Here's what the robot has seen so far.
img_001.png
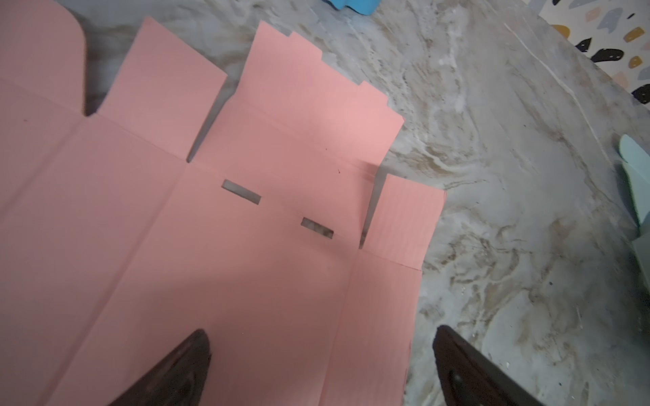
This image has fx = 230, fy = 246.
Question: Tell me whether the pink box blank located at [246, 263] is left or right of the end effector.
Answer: left

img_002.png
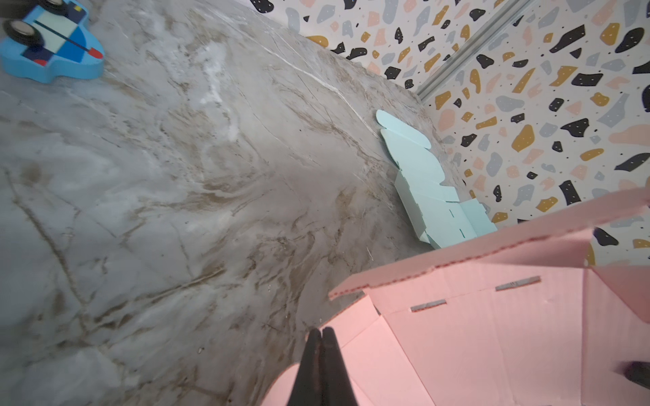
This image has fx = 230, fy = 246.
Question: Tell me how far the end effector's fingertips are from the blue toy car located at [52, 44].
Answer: 25.8 centimetres

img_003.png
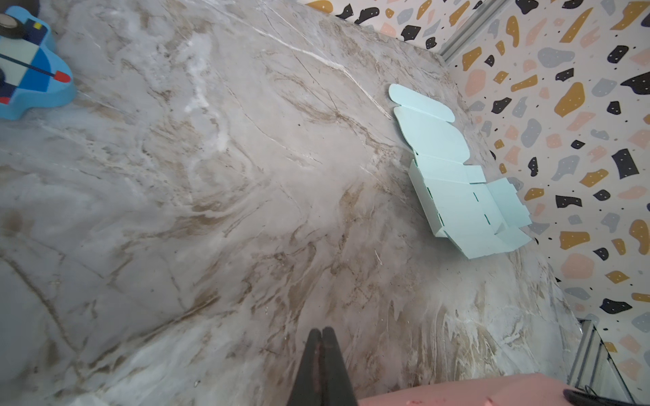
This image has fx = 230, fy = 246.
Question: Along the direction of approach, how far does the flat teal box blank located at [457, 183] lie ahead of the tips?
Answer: 34.3 centimetres

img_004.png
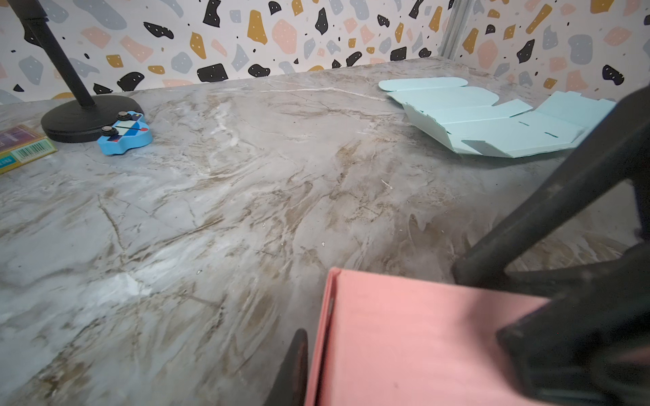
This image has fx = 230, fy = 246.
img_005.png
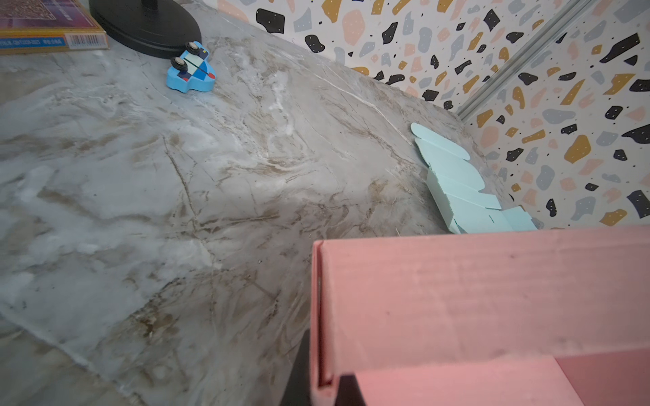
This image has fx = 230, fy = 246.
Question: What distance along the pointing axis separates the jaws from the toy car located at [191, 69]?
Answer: 25.2 centimetres

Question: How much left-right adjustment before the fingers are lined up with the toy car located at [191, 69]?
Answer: left: 14.8 centimetres

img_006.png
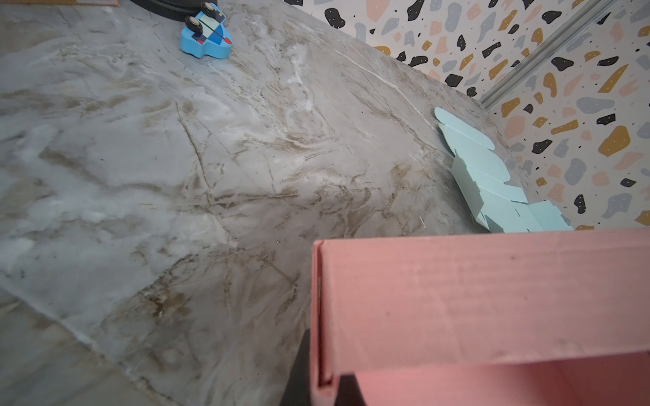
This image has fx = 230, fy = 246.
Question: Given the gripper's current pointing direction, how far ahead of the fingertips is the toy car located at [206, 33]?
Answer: 23.9 centimetres

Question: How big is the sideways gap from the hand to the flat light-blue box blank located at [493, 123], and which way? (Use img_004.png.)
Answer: right: 28.7 centimetres

